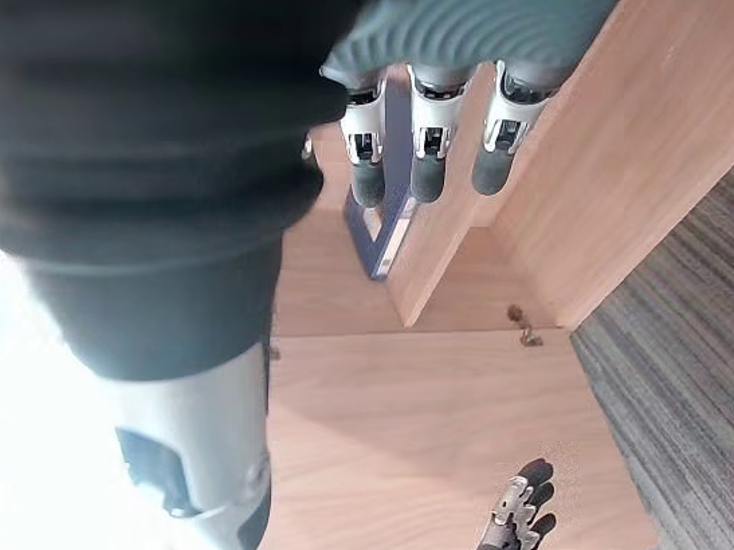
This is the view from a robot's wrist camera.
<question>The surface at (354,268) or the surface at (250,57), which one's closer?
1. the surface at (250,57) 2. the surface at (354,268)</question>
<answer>1.</answer>
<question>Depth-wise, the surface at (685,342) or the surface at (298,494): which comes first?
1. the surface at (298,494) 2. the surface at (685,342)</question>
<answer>1.</answer>
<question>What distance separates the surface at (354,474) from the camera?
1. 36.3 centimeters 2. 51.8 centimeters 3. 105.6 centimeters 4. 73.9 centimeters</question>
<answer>2.</answer>
